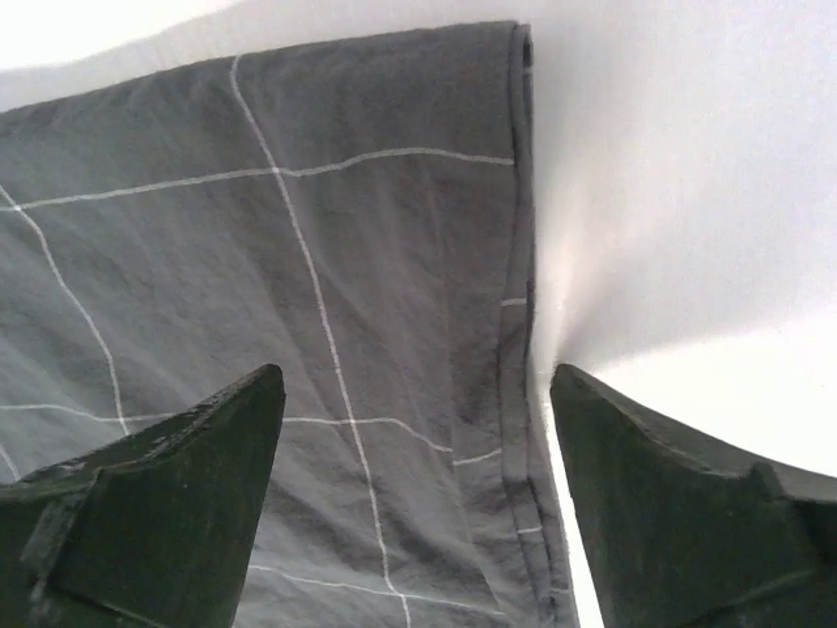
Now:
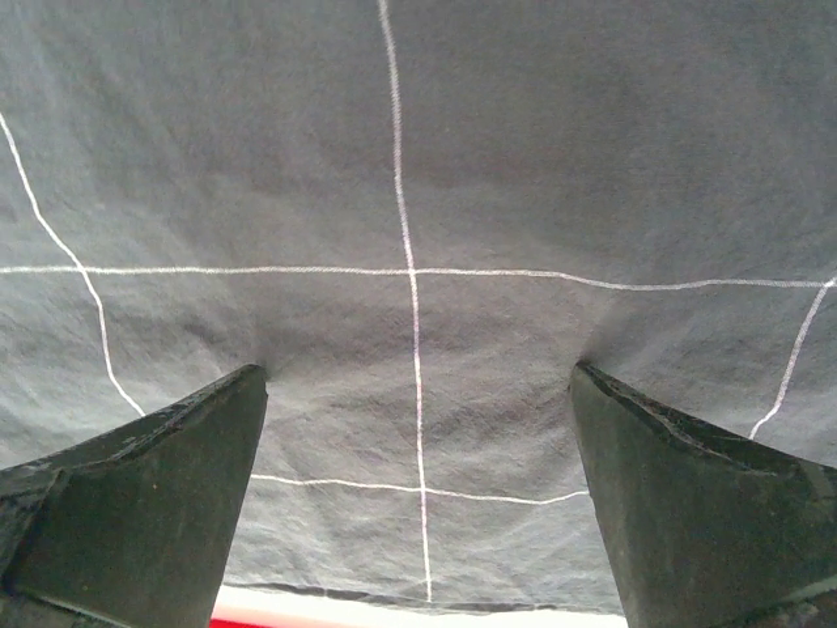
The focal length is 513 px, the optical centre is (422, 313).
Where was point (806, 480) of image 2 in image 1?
on the gripper
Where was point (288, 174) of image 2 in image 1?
hidden
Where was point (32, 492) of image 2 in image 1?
on the gripper
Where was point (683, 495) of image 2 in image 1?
on the gripper
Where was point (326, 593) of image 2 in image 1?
out of view
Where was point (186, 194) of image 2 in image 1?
hidden
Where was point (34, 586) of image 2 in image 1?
on the gripper
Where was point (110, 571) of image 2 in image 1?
on the gripper
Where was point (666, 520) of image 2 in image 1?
on the gripper
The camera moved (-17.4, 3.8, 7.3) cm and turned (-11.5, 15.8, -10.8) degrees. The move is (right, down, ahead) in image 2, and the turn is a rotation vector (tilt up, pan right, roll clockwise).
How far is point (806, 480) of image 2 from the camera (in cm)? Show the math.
Match in image 1: it moves with the camera, so can't triangulate
Depth ~ 6.8 cm
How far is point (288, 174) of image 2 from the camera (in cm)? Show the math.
Match in image 1: hidden, so can't triangulate
Depth ~ 11.8 cm
